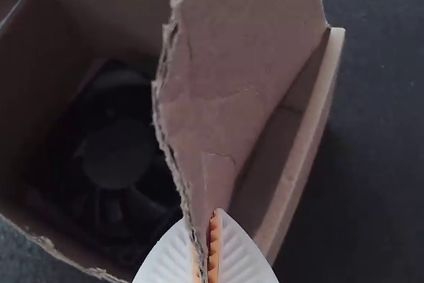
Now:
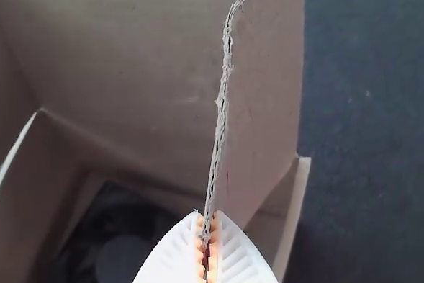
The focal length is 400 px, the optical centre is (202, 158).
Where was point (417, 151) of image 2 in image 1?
out of view
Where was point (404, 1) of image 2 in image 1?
out of view
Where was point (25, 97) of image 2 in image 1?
out of view
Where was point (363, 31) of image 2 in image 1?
out of view
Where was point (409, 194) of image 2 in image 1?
out of view
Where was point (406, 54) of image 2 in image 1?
out of view
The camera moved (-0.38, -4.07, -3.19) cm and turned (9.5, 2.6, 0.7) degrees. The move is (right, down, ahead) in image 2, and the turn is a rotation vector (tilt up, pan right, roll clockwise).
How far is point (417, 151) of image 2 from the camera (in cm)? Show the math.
Match in image 1: out of view, so can't triangulate
Depth: about 27.7 cm
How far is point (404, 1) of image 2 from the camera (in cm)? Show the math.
Match in image 1: out of view, so can't triangulate
Depth: about 37.1 cm
